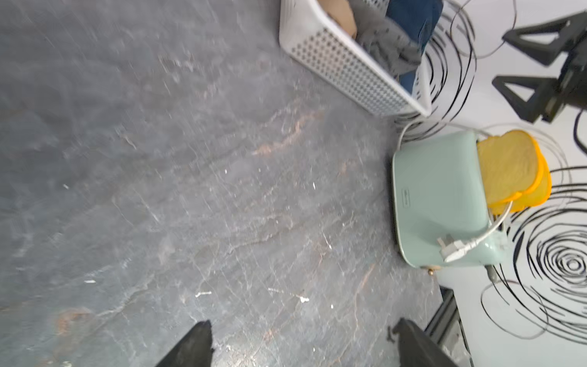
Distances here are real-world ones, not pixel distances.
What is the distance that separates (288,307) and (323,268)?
74 millimetres

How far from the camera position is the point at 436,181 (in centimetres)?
43.4

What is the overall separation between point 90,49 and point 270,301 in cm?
28.5

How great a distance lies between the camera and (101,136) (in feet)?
0.732

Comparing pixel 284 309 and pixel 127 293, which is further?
pixel 284 309

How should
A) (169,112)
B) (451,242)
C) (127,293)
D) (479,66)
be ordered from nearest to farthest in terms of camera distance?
(127,293) < (169,112) < (451,242) < (479,66)

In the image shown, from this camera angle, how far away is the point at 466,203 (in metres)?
0.389

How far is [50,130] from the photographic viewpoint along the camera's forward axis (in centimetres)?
20.2

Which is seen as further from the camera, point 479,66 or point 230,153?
point 479,66

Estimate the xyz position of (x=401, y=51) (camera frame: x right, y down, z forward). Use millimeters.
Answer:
(159, -182, 372)

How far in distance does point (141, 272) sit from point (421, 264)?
1.434ft

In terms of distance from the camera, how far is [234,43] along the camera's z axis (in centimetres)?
33.0

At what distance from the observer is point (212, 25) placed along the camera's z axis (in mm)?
314

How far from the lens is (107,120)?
228mm

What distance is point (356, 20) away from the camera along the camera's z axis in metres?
0.390

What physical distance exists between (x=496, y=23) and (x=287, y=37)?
44.5 cm

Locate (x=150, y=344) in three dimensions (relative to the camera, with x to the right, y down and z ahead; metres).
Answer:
(-0.117, 0.123, 0.218)

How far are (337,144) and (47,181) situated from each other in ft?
1.162

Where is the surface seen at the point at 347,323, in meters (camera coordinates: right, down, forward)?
(0.078, 0.190, 0.373)

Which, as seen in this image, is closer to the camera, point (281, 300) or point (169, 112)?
point (169, 112)

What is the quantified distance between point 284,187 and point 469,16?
1.756 feet

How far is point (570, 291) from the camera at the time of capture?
0.462 metres

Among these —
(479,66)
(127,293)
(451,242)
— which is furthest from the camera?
(479,66)
